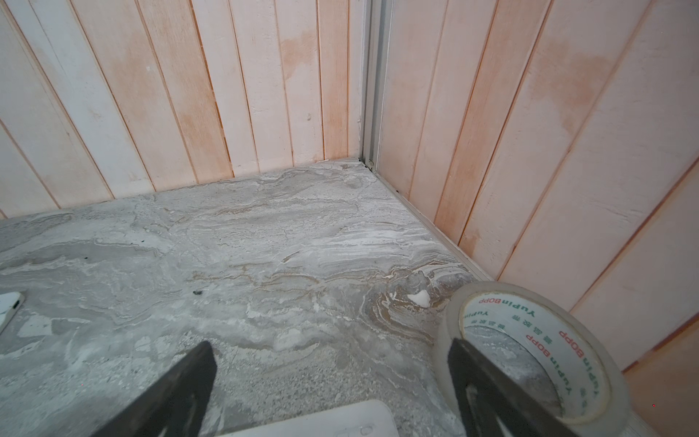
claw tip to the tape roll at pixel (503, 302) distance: 17.9 cm
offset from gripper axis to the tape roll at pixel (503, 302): right 14.0 cm, down 6.5 cm
